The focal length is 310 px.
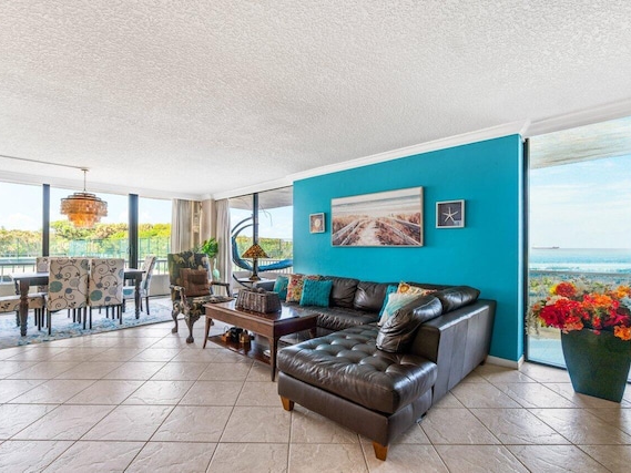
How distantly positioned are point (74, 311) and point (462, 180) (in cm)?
580

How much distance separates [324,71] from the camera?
7.15 feet

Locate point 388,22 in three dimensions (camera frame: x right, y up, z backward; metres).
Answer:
(0.39, 1.16, -1.71)

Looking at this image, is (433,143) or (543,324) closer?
(543,324)

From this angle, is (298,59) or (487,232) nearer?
(298,59)

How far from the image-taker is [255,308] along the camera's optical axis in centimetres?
325

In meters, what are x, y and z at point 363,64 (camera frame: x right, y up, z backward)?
(0.32, 1.15, -2.10)

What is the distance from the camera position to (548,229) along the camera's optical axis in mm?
3440

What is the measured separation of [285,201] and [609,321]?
506 cm

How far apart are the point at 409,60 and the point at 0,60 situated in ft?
8.84

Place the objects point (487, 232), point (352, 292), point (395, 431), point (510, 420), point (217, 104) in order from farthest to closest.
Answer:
point (352, 292) → point (487, 232) → point (217, 104) → point (510, 420) → point (395, 431)

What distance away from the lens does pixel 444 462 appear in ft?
5.85

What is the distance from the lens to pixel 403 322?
7.23 ft

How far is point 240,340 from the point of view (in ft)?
11.5

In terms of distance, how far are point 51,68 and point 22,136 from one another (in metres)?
2.03

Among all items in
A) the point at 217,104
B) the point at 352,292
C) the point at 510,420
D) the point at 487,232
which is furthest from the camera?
the point at 352,292

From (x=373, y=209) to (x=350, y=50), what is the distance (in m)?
2.53

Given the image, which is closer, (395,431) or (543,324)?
(395,431)

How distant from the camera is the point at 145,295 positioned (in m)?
5.27

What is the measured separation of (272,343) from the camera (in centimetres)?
280

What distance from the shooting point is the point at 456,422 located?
2.18 metres

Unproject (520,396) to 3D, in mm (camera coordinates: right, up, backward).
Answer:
(1662, -1298, -2594)

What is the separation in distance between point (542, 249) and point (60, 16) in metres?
4.37
